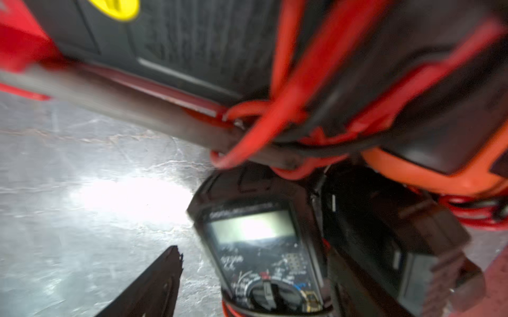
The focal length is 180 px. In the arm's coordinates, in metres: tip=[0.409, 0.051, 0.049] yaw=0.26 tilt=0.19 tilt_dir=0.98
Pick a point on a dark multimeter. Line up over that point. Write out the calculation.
Dark multimeter: pixel (251, 214)
Where the gripper would land: (252, 256)
Offset right in the image ≈ -0.001 m
Offset up in the image ≈ 0.025 m
Image right, in the arm's axes = (cos(yaw), sin(yaw)) = (cos(0.26), sin(0.26)) = (0.966, 0.257)
Image up, in the arm's axes = (-sin(yaw), cos(yaw)) = (-0.257, 0.966)
Move = offset right × image right + offset up × image up = -0.001 × (0.966, 0.257) + 0.025 × (-0.257, 0.966) = (-0.007, 0.024) m
Goal = tip + move = (0.409, 0.051) + (-0.007, 0.024) = (0.402, 0.075) m
Length of the move = √((-0.007)² + 0.024²) = 0.025 m
Lined up already (within 0.02 m)? 0.025 ≥ 0.02, so no
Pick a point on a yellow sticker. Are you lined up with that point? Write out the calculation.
Yellow sticker: pixel (122, 10)
Where the gripper would land: (252, 256)
Offset right in the image ≈ -0.032 m
Offset up in the image ≈ 0.093 m
Image right, in the arm's axes = (cos(yaw), sin(yaw)) = (cos(0.26), sin(0.26)) = (0.966, 0.257)
Image up, in the arm's axes = (-sin(yaw), cos(yaw)) = (-0.257, 0.966)
Move = offset right × image right + offset up × image up = -0.032 × (0.966, 0.257) + 0.093 × (-0.257, 0.966) = (-0.055, 0.082) m
Goal = tip + move = (0.409, 0.051) + (-0.055, 0.082) = (0.354, 0.133) m
Length of the move = √((-0.055)² + 0.082²) = 0.099 m
Lined up (within 0.02 m)? 0.099 ≥ 0.02, so no
